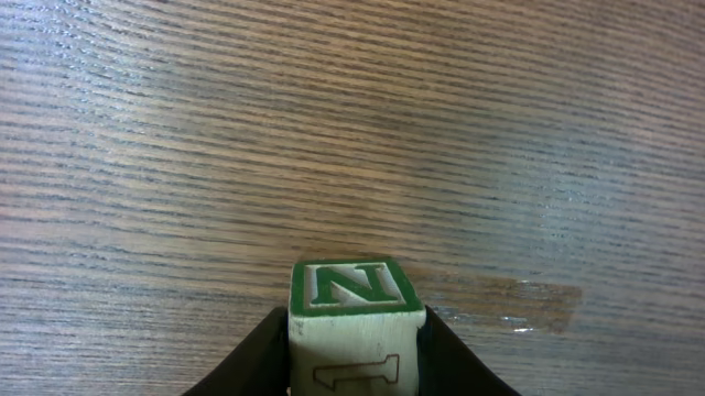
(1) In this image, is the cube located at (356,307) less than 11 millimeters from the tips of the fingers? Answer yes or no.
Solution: No.
